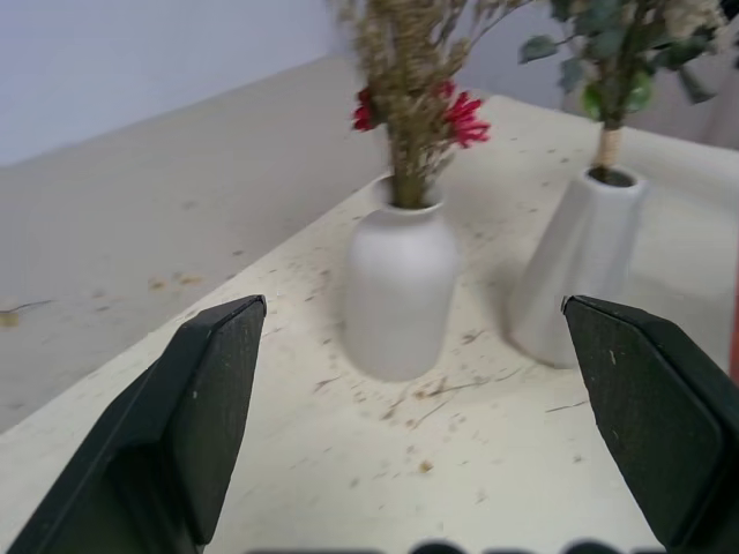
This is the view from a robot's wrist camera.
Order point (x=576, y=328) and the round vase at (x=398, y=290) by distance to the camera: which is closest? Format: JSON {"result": "point (x=576, y=328)"}
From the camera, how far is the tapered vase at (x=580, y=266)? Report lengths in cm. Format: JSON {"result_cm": 30.6}
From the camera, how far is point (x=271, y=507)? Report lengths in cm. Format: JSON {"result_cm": 25.3}
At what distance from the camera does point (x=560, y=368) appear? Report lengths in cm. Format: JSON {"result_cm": 32.8}
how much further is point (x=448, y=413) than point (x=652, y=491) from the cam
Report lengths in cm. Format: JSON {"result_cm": 22.8}
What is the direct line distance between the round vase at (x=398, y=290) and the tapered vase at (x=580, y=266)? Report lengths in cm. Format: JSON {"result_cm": 12.5}
